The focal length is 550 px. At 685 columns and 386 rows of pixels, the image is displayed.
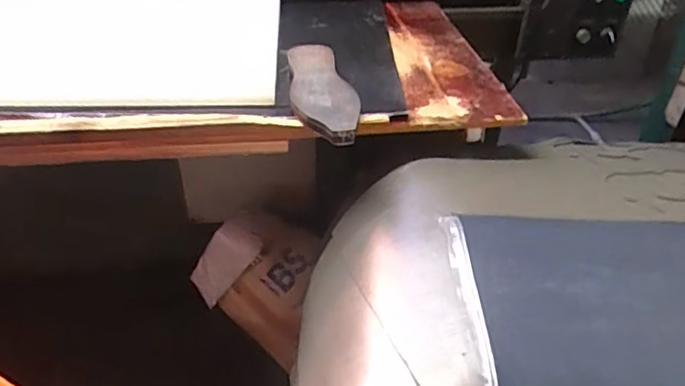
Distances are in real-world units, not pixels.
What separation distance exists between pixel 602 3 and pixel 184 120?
108.5 centimetres

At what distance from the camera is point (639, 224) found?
779 mm

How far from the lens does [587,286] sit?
66.1cm

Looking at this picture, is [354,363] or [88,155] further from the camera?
[88,155]

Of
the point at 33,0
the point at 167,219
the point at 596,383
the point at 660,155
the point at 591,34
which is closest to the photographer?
the point at 596,383

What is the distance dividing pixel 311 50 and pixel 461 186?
0.396m

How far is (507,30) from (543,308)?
95.4 centimetres

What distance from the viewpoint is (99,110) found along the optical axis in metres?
0.860

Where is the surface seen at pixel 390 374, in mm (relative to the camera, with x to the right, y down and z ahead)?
(54, 208, 644)

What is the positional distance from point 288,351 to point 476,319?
2.875 feet

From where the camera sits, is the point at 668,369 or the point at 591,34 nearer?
the point at 668,369

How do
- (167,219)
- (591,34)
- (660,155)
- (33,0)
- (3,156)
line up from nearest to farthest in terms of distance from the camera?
(3,156)
(660,155)
(33,0)
(591,34)
(167,219)

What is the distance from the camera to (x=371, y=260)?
2.532 ft

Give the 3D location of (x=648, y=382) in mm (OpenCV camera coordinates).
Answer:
(315, 195, 588)

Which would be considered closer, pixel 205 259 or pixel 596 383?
pixel 596 383

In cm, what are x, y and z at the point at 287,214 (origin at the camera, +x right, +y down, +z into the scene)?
(-16.8, 6.4, 166.5)

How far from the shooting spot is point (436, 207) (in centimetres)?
80.2

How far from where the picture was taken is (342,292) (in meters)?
0.771

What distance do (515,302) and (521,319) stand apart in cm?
2.3

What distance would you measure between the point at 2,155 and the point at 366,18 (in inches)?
31.91

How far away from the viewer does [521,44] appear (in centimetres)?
139.4

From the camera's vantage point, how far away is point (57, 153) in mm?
806

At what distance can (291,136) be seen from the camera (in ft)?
2.774
